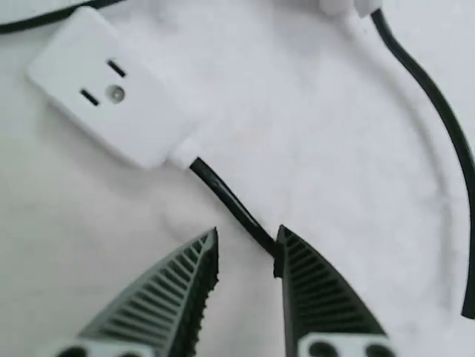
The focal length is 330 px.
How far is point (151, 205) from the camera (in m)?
0.130
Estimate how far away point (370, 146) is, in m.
0.139
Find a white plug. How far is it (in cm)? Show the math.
Location: (91, 76)
Endpoints: (54, 36), (171, 152)
Apparent span = sqrt((171 - 54)^2 + (152 - 36)^2) = 165 px
True span: about 5.1 cm
Distance = focal length * true span / apparent span = 330 * 5.1 / 165 = 10.2 cm
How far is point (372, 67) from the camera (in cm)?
13.7
